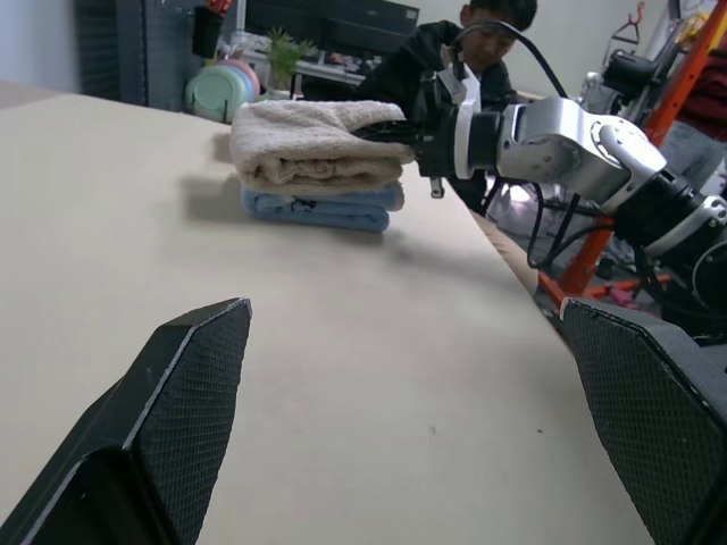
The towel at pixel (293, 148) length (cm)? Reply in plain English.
That's around 15.4 cm.

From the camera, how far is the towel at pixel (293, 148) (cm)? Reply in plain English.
The depth is 37.4 cm.

